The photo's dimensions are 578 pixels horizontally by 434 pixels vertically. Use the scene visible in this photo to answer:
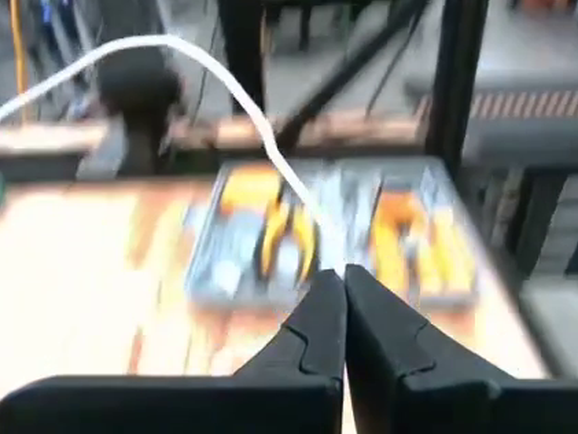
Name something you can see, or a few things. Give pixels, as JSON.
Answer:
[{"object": "white cord", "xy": [223, 73]}]

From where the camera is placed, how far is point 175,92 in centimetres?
51.4

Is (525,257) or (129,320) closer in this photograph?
(129,320)

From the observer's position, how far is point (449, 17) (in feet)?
1.460

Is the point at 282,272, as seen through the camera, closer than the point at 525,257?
Yes

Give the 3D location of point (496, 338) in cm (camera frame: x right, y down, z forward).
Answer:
(16.0, 9.4, 33.7)

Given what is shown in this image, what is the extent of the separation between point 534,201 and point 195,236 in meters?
0.422

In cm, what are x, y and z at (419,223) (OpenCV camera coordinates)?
(12.8, 0.6, 43.4)

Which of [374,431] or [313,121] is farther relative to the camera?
[313,121]

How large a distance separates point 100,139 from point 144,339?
39.0cm

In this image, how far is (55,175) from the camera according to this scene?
0.570 meters

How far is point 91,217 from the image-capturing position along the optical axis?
51.2 centimetres

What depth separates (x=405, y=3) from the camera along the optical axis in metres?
0.447

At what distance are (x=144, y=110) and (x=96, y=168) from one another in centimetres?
10.9

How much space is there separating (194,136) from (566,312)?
47.39 inches

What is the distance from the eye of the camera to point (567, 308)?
1.279 metres

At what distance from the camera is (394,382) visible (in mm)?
61

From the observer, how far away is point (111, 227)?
494mm
